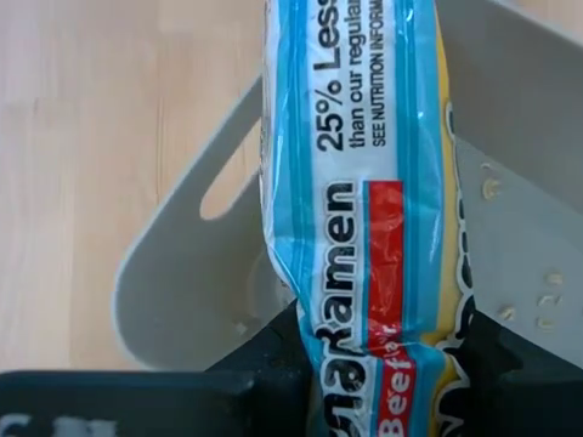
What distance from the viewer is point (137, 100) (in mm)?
220

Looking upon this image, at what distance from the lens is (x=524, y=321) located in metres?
0.158

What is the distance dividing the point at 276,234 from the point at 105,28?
0.727 ft

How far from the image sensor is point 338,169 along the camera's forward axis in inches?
2.59

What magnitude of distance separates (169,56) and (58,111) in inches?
2.70

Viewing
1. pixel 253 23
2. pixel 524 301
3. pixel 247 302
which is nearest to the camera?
pixel 524 301

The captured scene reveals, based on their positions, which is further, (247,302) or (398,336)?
(247,302)

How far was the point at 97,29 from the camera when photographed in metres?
0.233

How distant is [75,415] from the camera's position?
38 millimetres

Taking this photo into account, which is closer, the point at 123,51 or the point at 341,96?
the point at 341,96

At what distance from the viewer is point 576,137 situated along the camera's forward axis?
0.157 meters

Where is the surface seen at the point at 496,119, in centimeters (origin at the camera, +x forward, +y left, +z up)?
(17.2, -9.4, 4.6)

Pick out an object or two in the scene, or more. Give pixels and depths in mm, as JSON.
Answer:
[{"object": "blue-and-yellow Maruchan packet", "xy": [361, 170], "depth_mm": 65}]

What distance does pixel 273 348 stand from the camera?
0.217 ft

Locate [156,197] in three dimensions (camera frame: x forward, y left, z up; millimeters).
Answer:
(209, 68, 11)

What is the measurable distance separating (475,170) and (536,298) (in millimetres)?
62

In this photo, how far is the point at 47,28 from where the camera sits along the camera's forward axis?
24.1cm
